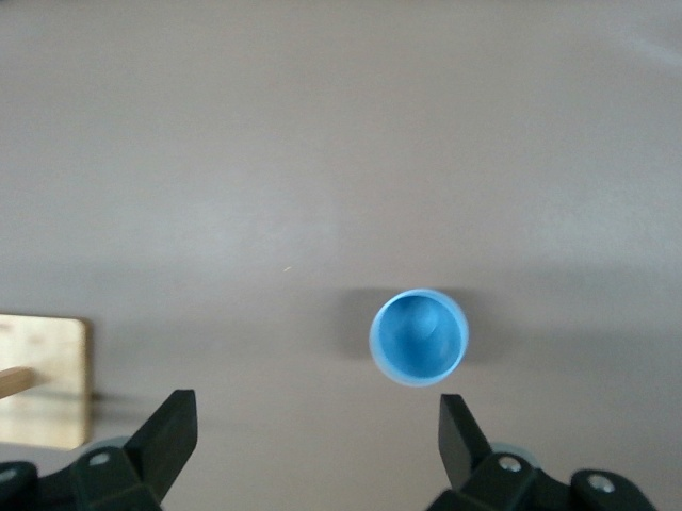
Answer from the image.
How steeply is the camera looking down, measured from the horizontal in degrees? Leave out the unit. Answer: 82
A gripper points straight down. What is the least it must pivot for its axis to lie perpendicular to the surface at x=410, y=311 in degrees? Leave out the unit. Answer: 11
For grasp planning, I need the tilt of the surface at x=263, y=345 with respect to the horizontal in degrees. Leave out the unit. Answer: 0
